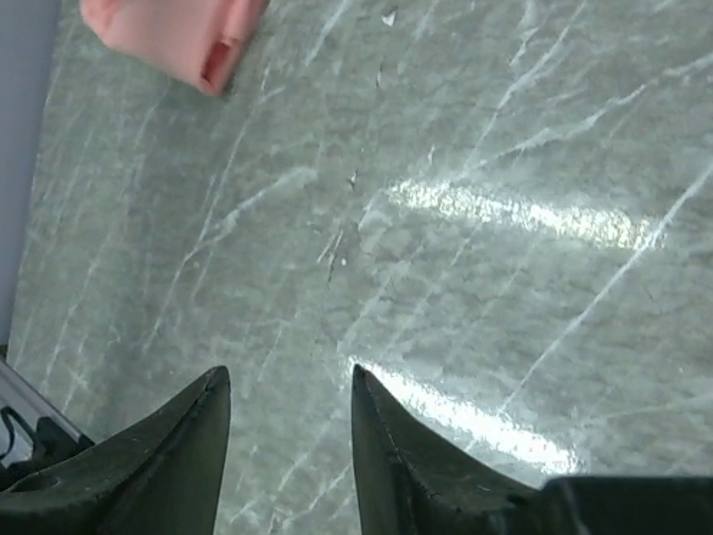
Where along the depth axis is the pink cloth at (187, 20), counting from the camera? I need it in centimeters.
46.4
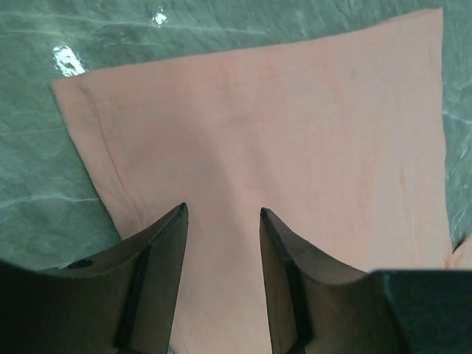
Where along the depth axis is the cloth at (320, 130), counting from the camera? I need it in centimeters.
28.2
